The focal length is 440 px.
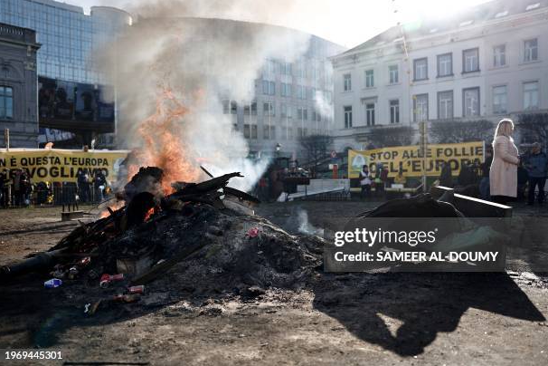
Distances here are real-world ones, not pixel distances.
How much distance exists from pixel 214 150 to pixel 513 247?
12.7 m

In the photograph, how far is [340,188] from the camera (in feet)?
72.5

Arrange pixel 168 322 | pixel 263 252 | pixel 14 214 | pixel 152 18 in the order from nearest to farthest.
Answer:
pixel 168 322 < pixel 263 252 < pixel 152 18 < pixel 14 214

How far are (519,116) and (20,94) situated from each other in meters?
40.1

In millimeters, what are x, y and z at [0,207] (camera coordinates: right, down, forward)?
(-12679, 1110, 20249)

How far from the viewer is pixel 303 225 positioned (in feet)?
36.1

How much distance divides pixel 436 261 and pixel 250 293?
2.69 meters

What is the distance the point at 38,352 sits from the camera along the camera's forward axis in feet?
11.3

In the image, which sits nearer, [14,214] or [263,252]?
[263,252]

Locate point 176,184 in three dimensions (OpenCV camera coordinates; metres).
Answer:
(-1.84, 0.03, 8.29)

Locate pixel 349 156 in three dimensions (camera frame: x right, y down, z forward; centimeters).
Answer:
(381, -135, 2208)

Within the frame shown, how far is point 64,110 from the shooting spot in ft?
154

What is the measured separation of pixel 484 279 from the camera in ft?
17.7

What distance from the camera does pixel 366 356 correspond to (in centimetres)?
326

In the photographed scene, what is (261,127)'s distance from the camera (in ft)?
217

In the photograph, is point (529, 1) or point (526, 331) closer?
point (526, 331)

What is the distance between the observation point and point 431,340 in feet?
11.7

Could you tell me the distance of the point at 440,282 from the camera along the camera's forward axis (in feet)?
17.5

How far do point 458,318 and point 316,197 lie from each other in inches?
715

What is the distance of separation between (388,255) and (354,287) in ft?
4.25

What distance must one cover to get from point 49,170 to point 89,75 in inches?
1364

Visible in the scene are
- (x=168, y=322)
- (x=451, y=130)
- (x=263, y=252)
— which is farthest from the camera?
(x=451, y=130)
